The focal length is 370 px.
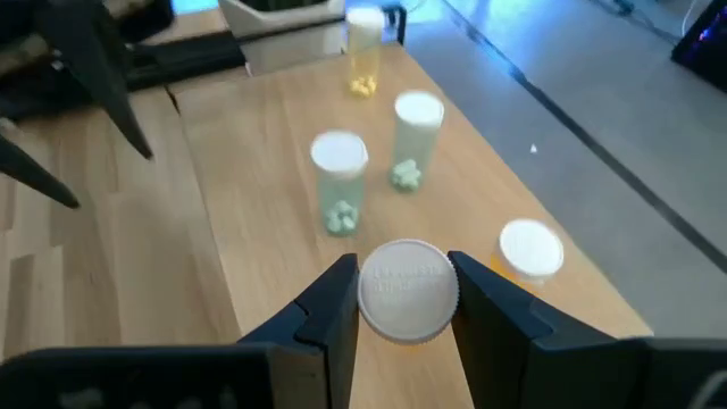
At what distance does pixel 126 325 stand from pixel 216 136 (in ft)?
0.65

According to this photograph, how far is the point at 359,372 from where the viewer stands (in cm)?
17.8

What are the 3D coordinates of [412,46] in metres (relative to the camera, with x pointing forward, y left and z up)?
(2.095, -0.239, 0.906)

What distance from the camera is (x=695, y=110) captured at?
74.06 inches

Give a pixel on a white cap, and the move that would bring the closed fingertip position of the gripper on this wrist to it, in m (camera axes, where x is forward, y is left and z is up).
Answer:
[408, 289], offset (-0.017, 0.001, -0.003)

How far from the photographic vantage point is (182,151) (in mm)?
442

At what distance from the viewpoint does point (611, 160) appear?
1645 millimetres

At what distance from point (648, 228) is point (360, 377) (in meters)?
1.68

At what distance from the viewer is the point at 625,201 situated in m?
1.52

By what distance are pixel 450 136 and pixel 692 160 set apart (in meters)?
1.99

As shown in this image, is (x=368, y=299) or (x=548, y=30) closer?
(x=368, y=299)

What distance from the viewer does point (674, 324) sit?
122.5 cm

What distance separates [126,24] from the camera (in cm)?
22.2

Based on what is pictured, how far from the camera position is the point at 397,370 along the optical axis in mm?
180

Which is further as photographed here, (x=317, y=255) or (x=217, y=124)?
(x=217, y=124)

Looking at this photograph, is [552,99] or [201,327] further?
[552,99]

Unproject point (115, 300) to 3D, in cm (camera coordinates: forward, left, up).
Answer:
(33.6, 23.6, -8.8)

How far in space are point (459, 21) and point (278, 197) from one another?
7.913 ft
